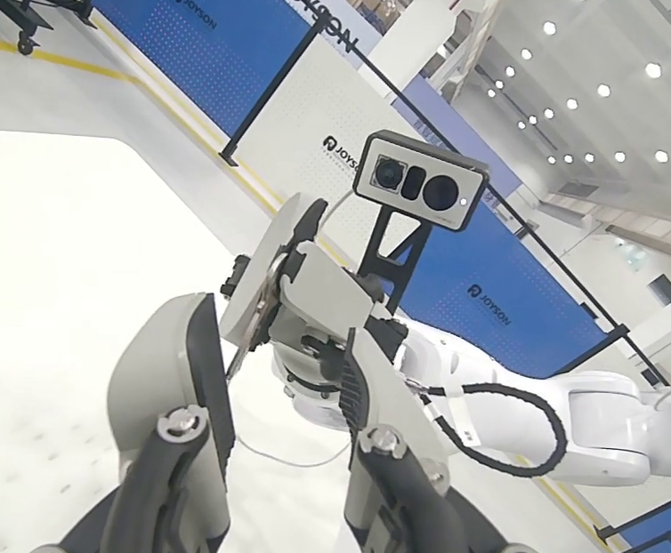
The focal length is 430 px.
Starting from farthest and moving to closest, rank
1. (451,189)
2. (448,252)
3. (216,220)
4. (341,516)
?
1. (448,252)
2. (216,220)
3. (341,516)
4. (451,189)

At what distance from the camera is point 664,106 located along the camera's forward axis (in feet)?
16.39

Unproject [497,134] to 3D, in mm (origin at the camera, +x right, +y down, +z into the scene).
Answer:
(2281, -1993, 6584)

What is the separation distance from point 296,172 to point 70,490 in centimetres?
314.8

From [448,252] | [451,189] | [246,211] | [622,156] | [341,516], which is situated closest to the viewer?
[451,189]

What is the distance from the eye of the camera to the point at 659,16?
4218mm

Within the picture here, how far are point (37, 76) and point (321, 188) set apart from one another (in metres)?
1.88

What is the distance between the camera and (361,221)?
10.938 feet

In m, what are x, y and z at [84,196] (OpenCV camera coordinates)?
(-0.297, -0.096, 0.491)

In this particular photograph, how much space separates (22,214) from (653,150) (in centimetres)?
689.1

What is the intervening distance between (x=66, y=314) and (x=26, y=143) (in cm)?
24.9

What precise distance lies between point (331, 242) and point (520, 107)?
4.47m

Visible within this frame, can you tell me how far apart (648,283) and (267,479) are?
6628 mm

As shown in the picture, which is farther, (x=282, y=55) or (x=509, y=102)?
(x=509, y=102)

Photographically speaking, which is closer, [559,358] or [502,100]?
[559,358]

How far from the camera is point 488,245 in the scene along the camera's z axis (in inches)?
126.79

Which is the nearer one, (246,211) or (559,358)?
(246,211)

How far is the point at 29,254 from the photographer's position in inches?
14.61

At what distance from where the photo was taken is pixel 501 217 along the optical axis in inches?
126.59

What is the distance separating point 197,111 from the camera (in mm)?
3278

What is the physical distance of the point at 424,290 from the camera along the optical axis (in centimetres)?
342.3

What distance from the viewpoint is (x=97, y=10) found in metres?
2.88

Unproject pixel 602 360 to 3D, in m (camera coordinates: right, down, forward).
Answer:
(2.072, 0.650, 3.380)
